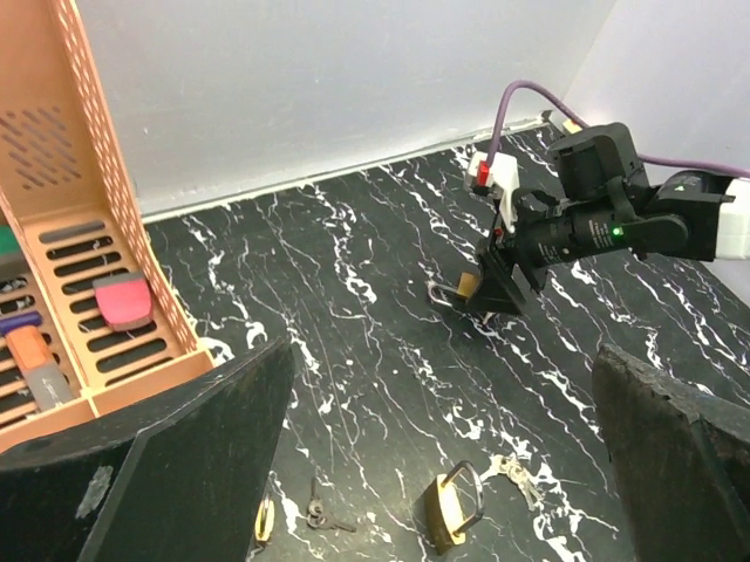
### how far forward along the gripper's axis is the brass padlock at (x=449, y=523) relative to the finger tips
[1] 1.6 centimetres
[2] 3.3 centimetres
[2] 3.3 centimetres

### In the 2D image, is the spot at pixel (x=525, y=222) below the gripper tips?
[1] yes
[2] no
[2] no

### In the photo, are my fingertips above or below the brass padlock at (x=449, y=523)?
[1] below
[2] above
[2] above

